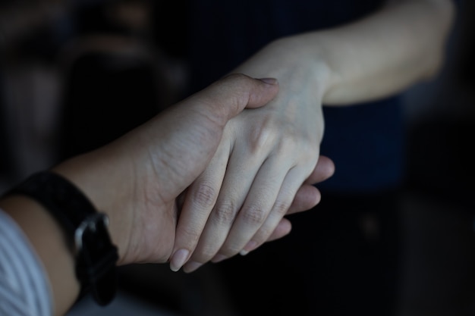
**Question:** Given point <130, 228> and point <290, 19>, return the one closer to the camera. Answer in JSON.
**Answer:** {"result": "point <130, 228>"}

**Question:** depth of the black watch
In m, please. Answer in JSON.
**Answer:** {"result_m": 0.413}

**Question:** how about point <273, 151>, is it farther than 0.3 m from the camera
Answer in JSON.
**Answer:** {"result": true}

